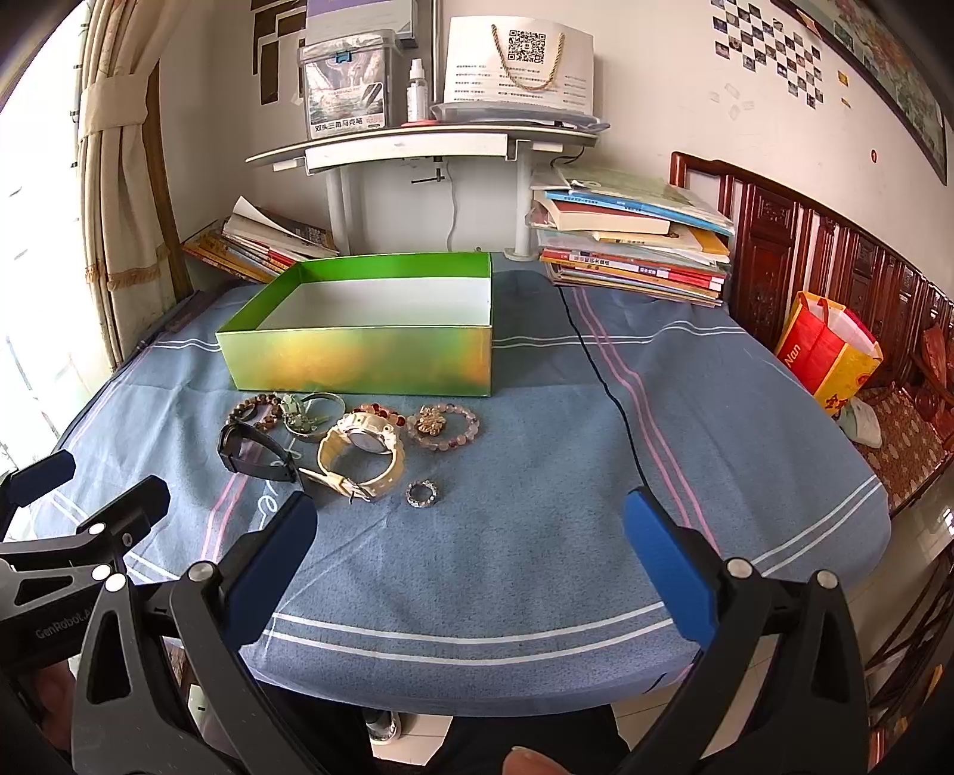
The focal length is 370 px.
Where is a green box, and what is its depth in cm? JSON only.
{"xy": [382, 297], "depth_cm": 48.3}
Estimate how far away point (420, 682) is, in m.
0.148
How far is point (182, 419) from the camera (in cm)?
30.3
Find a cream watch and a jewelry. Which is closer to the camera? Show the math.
Cream watch: at (369, 431), depth ≈ 25.7 cm
Jewelry: at (468, 434), depth ≈ 29.7 cm
Comparison: 25.7 < 29.7
Answer: cream watch
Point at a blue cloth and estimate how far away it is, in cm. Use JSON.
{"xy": [508, 598], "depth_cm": 19.2}
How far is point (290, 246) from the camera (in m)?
0.541
